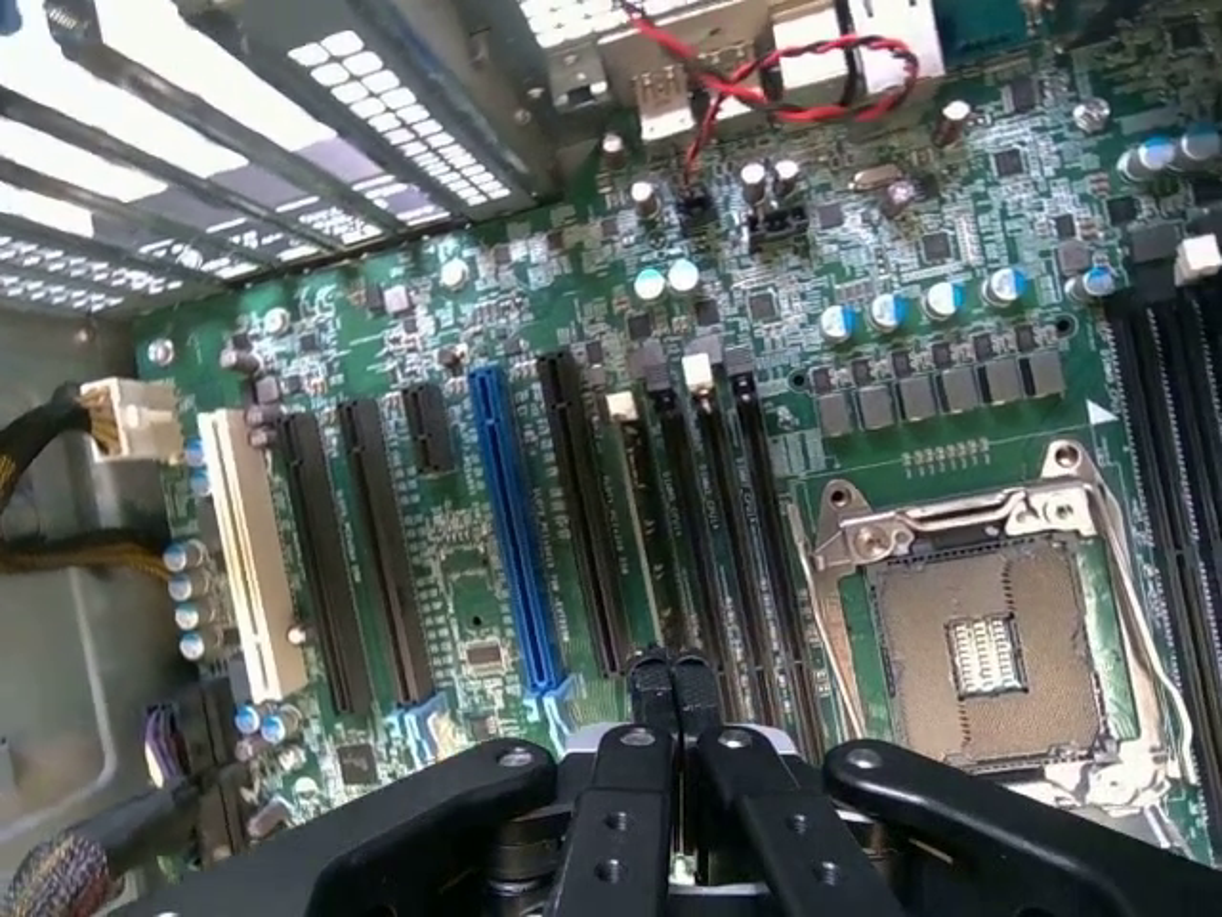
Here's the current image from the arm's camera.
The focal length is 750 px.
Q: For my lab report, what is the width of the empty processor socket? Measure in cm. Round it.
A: In reality, the empty processor socket is 5 centimetres wide.
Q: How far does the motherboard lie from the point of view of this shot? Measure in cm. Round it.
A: The scene depth at the motherboard is 19 centimetres.
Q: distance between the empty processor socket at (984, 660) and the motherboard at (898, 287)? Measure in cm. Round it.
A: Straight-line distance, the empty processor socket to the motherboard: 10 centimetres.
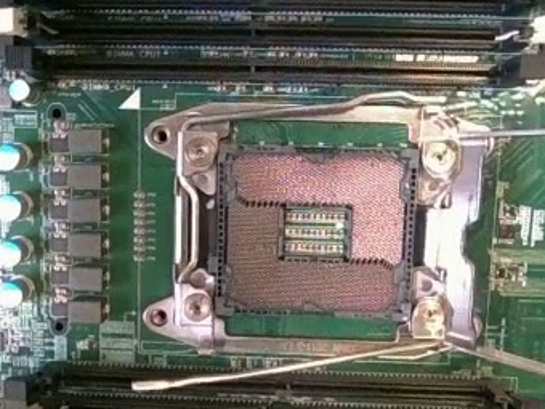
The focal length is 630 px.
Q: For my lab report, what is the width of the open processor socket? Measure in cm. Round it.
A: In reality, the open processor socket is 8 centimetres wide.
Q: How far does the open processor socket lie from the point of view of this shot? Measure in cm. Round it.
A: The scene depth at the open processor socket is 19 centimetres.
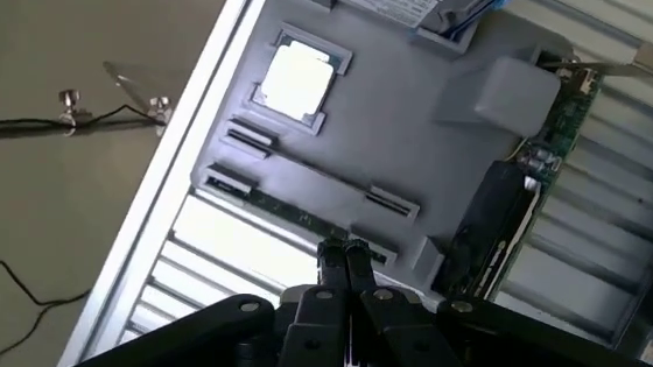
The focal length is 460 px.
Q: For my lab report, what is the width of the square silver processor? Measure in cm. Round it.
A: In reality, the square silver processor is 4 centimetres wide.
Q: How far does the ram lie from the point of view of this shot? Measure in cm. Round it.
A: The scene depth at the ram is 32 centimetres.
